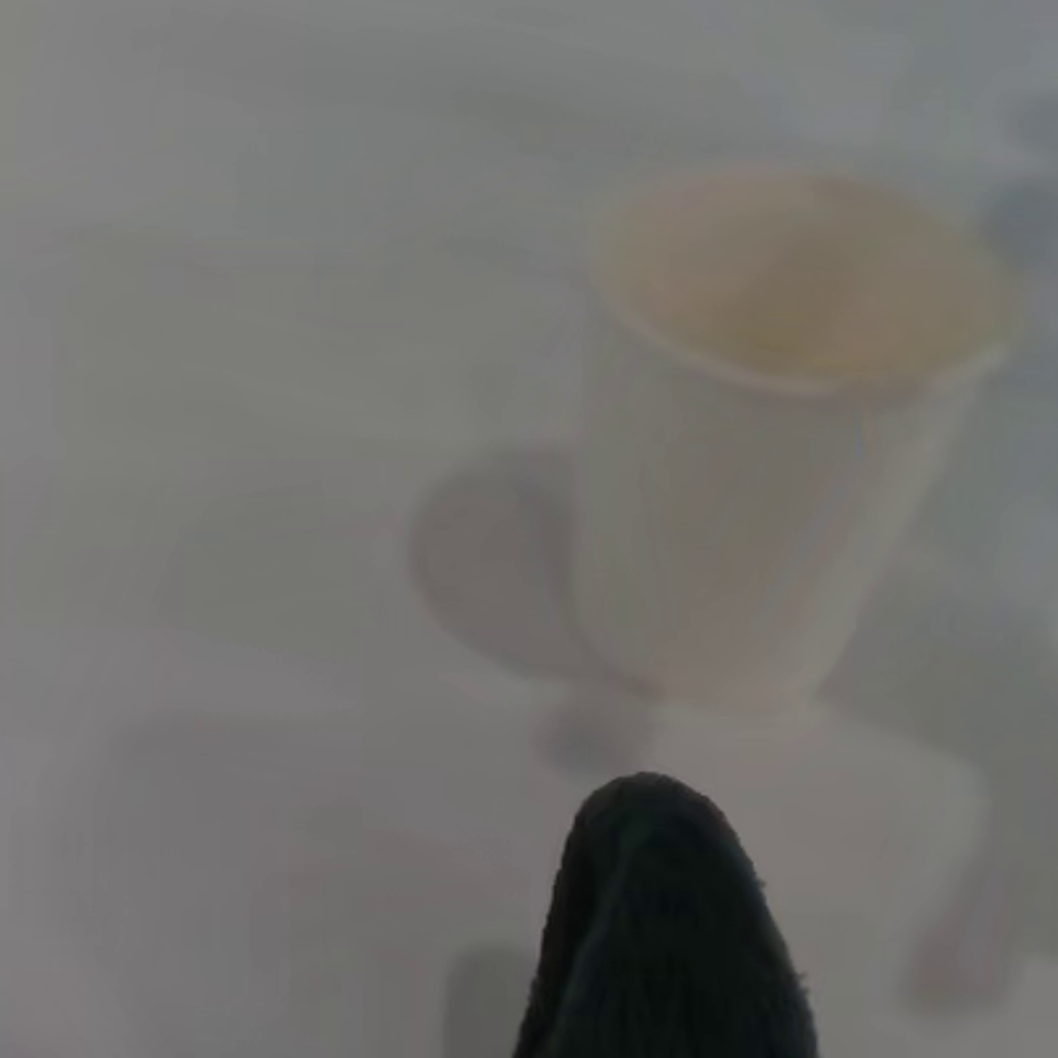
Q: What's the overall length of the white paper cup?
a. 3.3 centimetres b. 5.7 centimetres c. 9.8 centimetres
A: c. 9.8 centimetres
